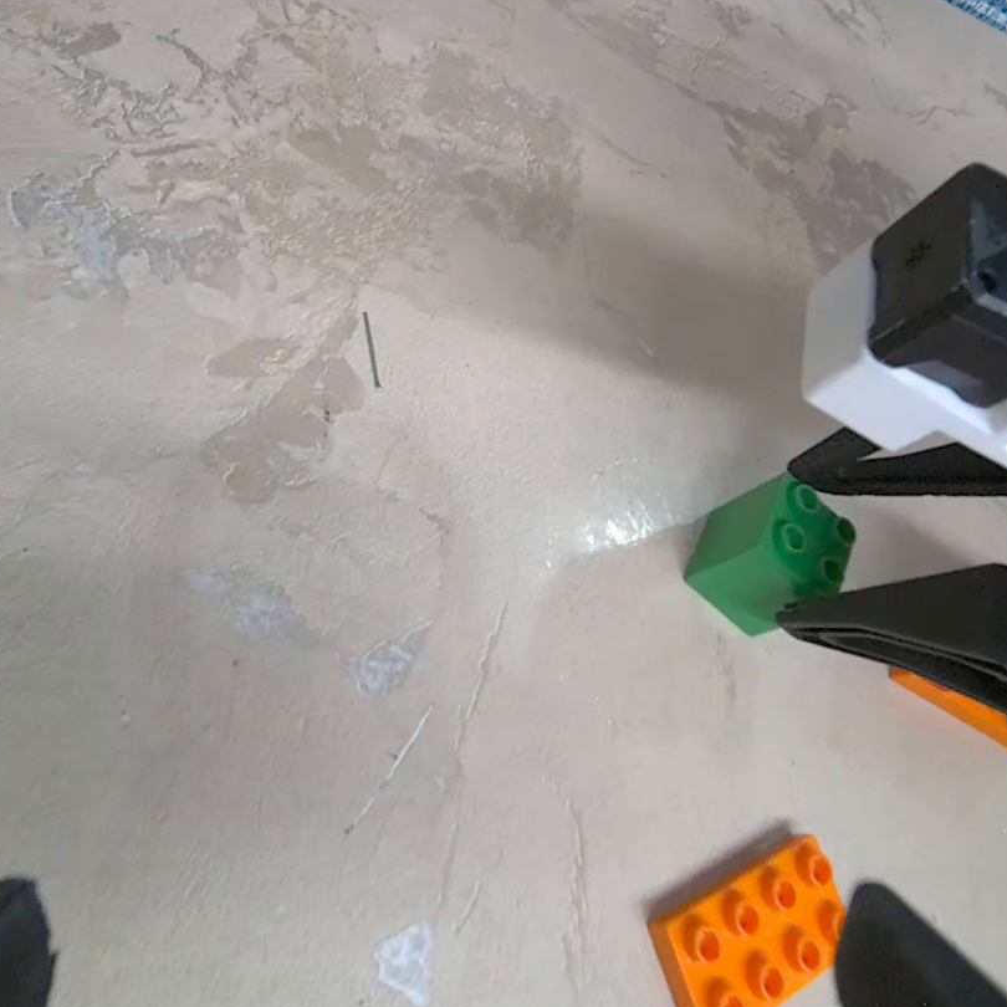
If the items were numbered upward starting from the bottom of the picture, which of the green brick at 775,546 or the orange lego brick at 750,939 gets the smaller number?
=> the orange lego brick
With the camera held level facing north, which way from centre lies the orange lego brick at 750,939, west or east?
=> east
Rotating the image by a full turn, which half holds the orange lego brick at 750,939, left or right?
=> right
